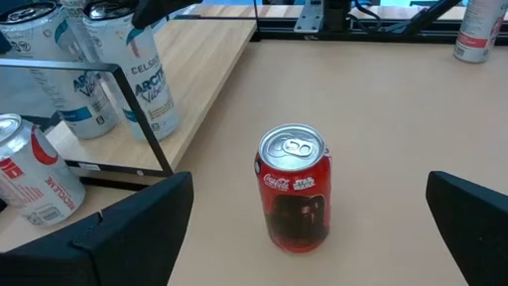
How far are you from the silver-and-red can at pixel <292, 166>? Measure from the fingertips. (Unit: centimeters) Answer: about 14.7 centimeters
how far ahead along the gripper direction is the black lid at pixel <25, 13>
(Unit: centimeters) Answer: about 25.9 centimeters
Where do I need to move, side to side and up and down, to be pointing at the black lid at pixel <25, 13>? (Unit: centimeters) Answer: 28.0 centimeters left, then 5.8 centimeters up
